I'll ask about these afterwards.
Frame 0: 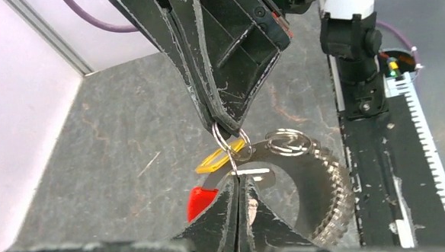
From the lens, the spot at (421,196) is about 0.440m away.
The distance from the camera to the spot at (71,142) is 0.851m.
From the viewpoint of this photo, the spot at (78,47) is 1.004m away.
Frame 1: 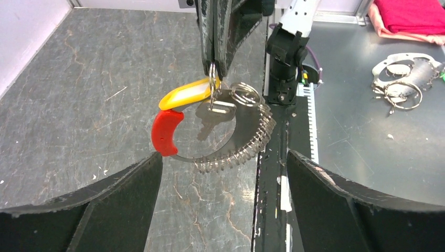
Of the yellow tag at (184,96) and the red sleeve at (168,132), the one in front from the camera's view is the yellow tag.
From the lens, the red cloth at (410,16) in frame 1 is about 0.677m away.
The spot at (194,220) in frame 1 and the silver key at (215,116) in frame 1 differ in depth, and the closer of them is the silver key at (215,116) in frame 1.
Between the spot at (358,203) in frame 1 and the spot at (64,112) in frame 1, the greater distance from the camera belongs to the spot at (64,112) in frame 1.
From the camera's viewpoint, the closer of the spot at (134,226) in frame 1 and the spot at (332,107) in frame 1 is the spot at (134,226) in frame 1.
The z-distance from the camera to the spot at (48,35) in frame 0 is 0.949m.
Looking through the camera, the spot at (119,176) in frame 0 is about 0.711m away.
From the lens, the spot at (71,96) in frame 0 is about 0.982m away.
